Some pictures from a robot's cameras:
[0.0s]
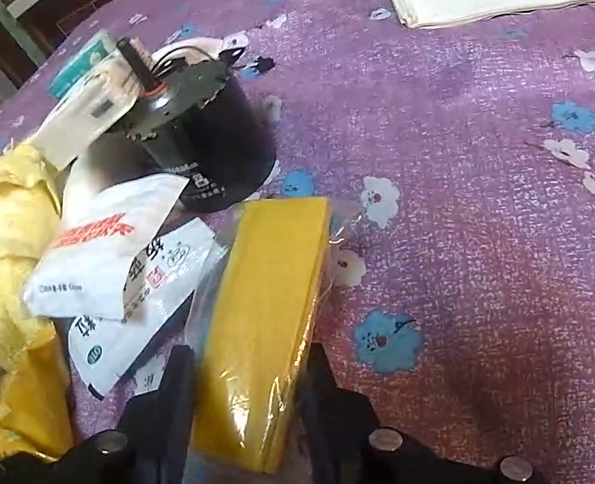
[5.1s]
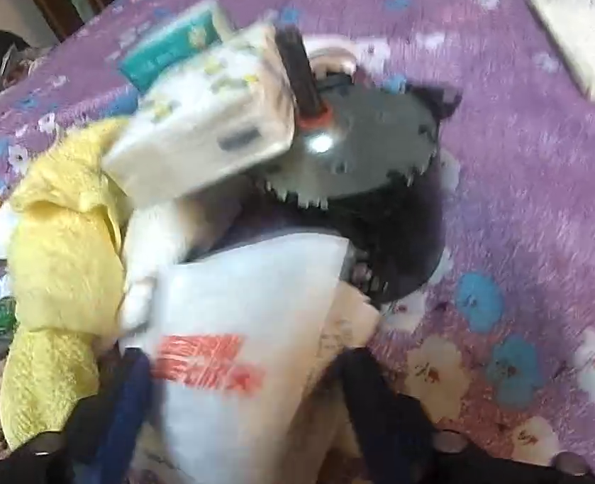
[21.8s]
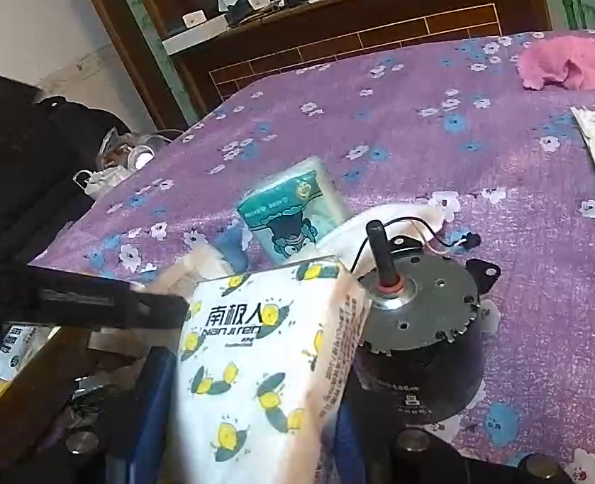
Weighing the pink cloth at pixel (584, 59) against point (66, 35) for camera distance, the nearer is the pink cloth at pixel (584, 59).
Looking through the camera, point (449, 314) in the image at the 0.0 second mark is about 0.133 metres away.
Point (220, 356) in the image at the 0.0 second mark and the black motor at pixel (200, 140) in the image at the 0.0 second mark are 0.103 metres apart.
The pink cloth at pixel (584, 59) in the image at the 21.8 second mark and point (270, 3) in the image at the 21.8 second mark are 1.115 metres apart.
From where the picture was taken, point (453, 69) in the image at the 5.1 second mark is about 0.207 metres away.
